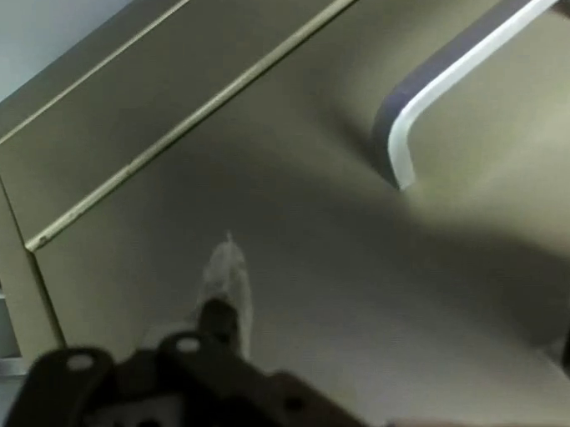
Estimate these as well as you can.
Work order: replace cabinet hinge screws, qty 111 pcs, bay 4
<question>So how much further back is the handle located at column 485, row 50 than the spot at pixel column 138, row 359, then?</question>
<answer>71 mm behind.</answer>
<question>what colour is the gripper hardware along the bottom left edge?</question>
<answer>Black</answer>
<question>How far is the handle located at column 485, row 50 located from the spot at pixel column 282, row 183?</question>
<answer>I'd say 84 mm.</answer>
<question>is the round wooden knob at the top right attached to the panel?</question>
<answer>It's a bent metal bar, not a round wooden knob.</answer>
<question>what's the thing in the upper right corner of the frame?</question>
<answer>A handle</answer>
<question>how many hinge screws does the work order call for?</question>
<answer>The work order calls for 111 pcs.</answer>
<question>How far from the camera would you say the spot at pixel column 167, row 21 is?</question>
<answer>It's about 326 mm away.</answer>
<question>Which has the larger depth value, the spot at pixel column 235, row 304 or the spot at pixel column 68, row 56?</question>
<answer>The spot at pixel column 68, row 56 lies farther out.</answer>
